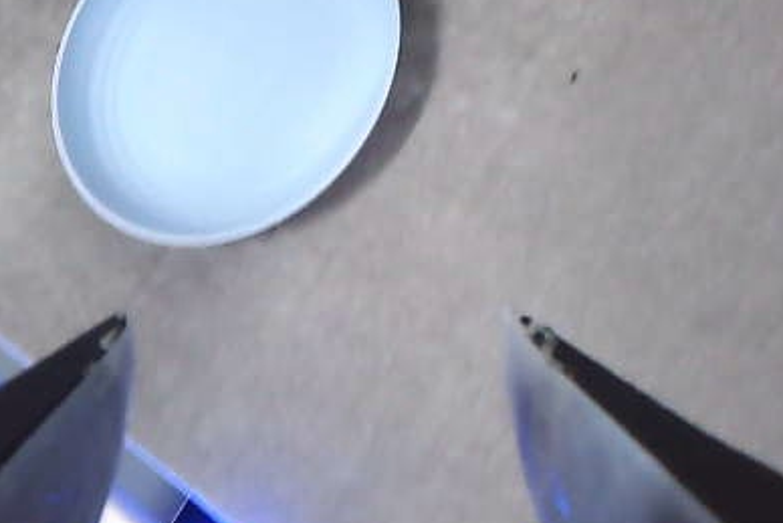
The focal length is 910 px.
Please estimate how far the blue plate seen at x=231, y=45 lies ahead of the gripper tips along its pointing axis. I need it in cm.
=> The along-axis distance from the fingertips to the blue plate seen at x=231, y=45 works out to 37.2 cm.
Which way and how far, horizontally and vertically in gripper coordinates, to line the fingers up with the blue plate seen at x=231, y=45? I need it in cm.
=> Aligning the claw with the blue plate seen at x=231, y=45 in the tool frame takes 5.6 cm left and 4.8 cm down.
